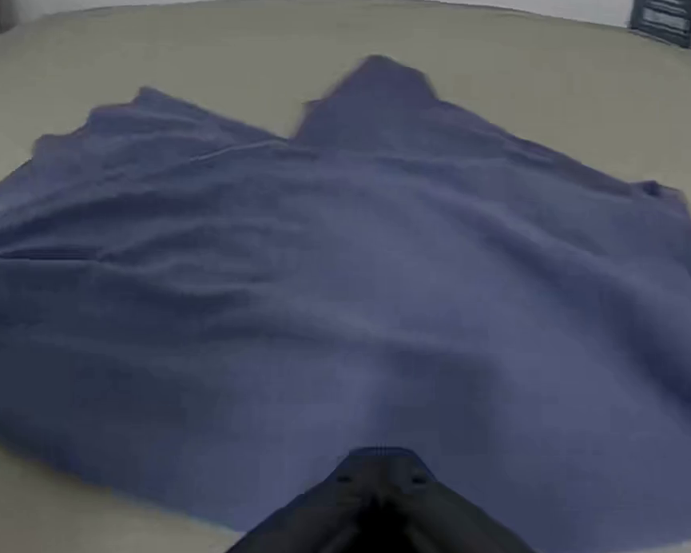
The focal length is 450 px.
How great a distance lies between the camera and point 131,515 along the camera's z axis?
156 mm

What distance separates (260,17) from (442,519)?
853 millimetres

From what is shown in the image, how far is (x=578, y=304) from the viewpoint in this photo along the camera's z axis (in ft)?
0.700

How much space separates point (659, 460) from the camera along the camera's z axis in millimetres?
159

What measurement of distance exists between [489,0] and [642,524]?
105.8cm

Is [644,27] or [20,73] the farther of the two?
[644,27]

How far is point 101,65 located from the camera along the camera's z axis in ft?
1.885

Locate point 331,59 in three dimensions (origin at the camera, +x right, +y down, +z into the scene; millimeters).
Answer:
(-22, -270, 525)

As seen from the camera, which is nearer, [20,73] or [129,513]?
[129,513]

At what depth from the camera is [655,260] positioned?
233 mm

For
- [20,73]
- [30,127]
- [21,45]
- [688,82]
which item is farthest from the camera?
[21,45]

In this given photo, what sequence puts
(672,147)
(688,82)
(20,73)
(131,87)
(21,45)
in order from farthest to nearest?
(21,45), (20,73), (688,82), (131,87), (672,147)

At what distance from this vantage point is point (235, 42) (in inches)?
23.77

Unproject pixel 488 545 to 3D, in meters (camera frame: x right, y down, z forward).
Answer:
(0.023, 0.047, 0.067)

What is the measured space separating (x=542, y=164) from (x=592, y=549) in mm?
267

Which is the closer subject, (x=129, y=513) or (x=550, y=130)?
(x=129, y=513)

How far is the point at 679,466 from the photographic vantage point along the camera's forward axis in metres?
0.156

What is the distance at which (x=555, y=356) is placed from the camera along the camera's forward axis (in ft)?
0.642

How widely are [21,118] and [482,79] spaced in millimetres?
565

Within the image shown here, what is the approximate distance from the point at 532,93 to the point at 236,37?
0.457m

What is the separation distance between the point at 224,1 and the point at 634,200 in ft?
3.254

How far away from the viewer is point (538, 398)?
7.18 inches

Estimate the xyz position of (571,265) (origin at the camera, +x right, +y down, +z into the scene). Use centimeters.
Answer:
(12.0, -0.5, 22.2)
